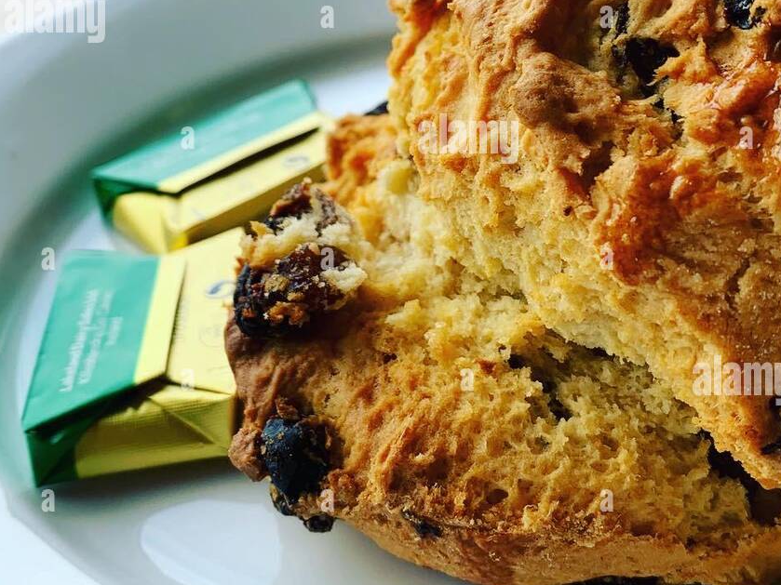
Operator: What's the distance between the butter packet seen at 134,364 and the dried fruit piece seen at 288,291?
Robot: 0.023m.
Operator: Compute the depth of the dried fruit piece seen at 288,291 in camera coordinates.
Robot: 0.169m.
